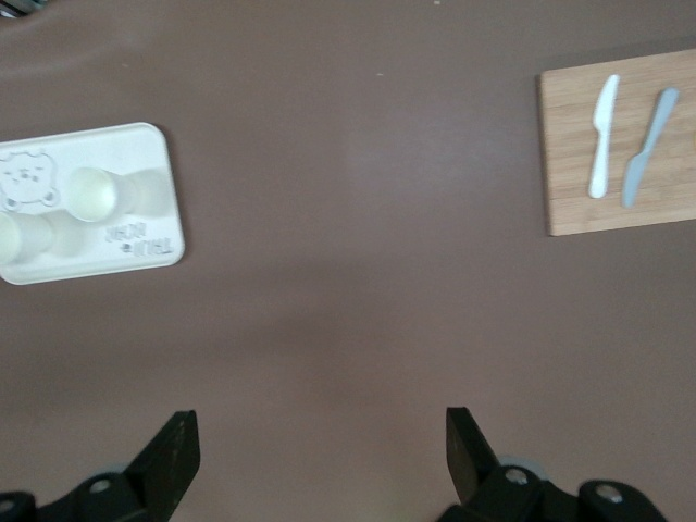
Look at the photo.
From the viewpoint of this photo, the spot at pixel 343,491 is 71.6 cm away.
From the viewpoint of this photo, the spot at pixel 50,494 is 74.2 cm away.
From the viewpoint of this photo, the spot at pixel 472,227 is 64.3 cm away.
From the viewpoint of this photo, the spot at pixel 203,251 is 66.7 cm away.
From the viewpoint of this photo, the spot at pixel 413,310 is 66.5 cm away.
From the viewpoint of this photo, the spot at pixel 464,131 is 62.3 cm away.
